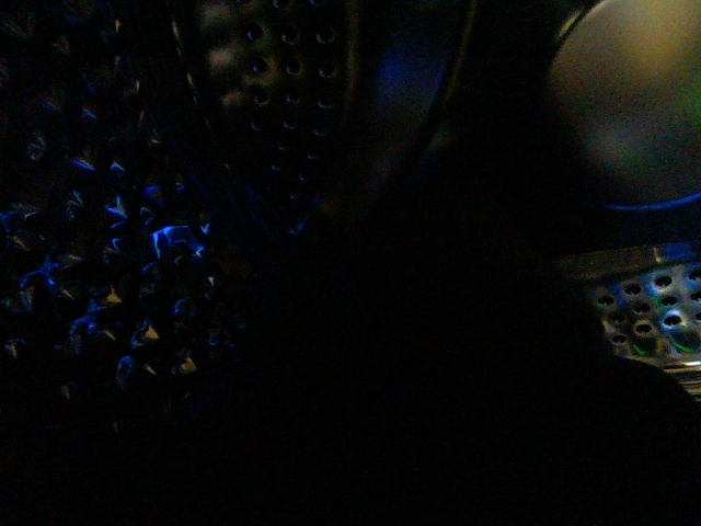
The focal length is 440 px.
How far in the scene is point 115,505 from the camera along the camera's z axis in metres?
0.06

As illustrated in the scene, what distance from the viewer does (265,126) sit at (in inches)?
11.19

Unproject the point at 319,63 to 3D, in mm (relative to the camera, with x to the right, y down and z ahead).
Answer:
(-18, -120, 254)

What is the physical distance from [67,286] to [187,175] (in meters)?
0.10

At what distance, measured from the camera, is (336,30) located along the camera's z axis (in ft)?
0.79

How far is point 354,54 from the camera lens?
9.51 inches

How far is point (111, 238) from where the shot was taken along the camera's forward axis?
0.23 m

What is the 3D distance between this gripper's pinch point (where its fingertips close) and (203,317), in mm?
196

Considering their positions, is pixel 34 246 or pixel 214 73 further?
pixel 214 73

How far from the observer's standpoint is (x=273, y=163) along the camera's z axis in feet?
0.98

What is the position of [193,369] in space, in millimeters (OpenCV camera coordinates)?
(-92, 59, 255)

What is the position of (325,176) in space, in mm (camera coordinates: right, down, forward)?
(-16, -62, 292)

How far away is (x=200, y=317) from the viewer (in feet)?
0.88

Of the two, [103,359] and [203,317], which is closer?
[103,359]

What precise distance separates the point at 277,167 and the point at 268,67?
0.210ft

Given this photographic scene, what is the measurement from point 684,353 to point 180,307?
1.063 feet

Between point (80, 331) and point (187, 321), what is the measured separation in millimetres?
60

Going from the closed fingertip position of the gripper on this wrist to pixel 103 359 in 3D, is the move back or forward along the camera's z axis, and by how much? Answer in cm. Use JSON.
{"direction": "forward", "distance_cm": 11.4}

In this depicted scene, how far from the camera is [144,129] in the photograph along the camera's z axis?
253 millimetres

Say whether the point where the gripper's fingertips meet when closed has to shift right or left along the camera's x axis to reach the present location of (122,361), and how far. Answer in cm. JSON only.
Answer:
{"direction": "left", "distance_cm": 12.8}

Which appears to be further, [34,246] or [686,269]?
[686,269]

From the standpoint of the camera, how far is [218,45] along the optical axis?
254 millimetres

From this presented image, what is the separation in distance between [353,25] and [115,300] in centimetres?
19.3

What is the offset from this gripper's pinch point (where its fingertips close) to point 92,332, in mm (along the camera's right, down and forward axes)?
(-138, 13, 113)

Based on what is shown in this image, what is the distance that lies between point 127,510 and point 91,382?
0.577 ft
